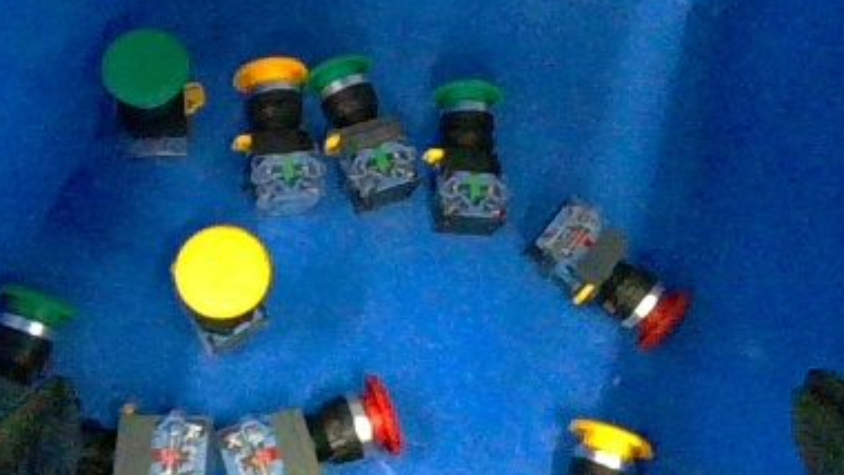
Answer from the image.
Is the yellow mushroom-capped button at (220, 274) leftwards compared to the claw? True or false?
True.
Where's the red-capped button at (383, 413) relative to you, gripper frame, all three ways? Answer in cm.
left by 0.1, down by 20.8, forward by 17.7
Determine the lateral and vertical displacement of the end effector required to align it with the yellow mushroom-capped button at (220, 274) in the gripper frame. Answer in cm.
left by 6.3, down by 14.6
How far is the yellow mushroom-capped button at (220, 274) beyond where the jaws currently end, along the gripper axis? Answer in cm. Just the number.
19.0
